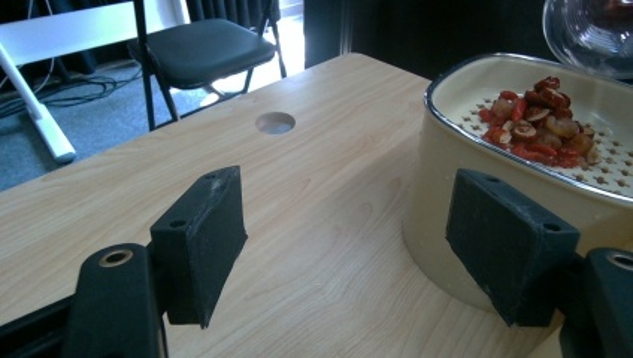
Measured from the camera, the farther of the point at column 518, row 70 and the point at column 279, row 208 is the point at column 279, row 208.
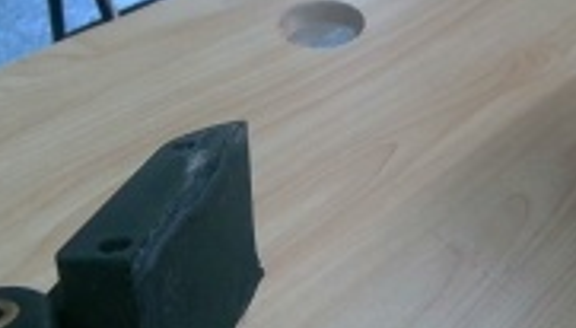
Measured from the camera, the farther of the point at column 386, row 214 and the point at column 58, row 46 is the point at column 58, row 46.
